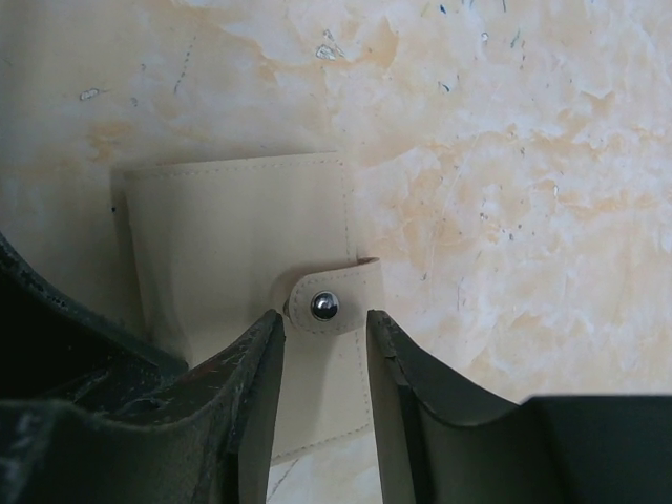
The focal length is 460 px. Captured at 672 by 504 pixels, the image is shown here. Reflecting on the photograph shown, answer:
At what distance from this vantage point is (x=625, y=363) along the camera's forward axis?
0.869ft

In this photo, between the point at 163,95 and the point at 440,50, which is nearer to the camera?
the point at 163,95

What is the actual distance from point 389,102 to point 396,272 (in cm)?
7.2

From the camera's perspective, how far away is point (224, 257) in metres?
0.14

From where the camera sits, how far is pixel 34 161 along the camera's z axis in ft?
0.45

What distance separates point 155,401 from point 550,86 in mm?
236

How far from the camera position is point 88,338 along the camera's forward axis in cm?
10.3

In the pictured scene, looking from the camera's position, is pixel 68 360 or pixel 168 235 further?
pixel 168 235

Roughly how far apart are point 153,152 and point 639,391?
0.30 meters

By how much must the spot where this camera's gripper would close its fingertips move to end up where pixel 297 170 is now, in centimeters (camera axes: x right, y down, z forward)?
(-0.9, -4.8, 0.1)

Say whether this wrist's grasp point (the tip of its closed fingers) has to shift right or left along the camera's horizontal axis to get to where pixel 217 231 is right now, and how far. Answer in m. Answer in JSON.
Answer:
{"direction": "left", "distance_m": 0.033}

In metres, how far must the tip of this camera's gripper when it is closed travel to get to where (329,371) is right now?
0.03

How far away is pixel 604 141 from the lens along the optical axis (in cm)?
25.1

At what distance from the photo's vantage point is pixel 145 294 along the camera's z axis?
0.14 metres

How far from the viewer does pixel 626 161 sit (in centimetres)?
26.0

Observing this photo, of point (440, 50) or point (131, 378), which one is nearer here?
point (131, 378)

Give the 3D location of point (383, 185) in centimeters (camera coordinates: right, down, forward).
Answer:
(2.0, -2.8, 19.1)

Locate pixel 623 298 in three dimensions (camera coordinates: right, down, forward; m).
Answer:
(0.167, 0.027, 0.262)

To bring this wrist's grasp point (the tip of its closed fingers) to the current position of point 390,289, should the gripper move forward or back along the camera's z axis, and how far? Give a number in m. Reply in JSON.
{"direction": "forward", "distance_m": 0.045}

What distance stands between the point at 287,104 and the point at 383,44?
52 millimetres

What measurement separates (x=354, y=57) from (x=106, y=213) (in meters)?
0.11

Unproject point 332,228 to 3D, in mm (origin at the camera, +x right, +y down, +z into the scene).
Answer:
(-1, -8, 159)

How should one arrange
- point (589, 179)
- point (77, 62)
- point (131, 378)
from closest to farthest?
point (131, 378)
point (77, 62)
point (589, 179)

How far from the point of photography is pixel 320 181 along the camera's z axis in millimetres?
155

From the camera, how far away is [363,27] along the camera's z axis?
18.4 cm

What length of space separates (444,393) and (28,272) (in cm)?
7.7

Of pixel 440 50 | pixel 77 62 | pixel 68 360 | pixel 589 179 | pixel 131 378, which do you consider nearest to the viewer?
pixel 68 360
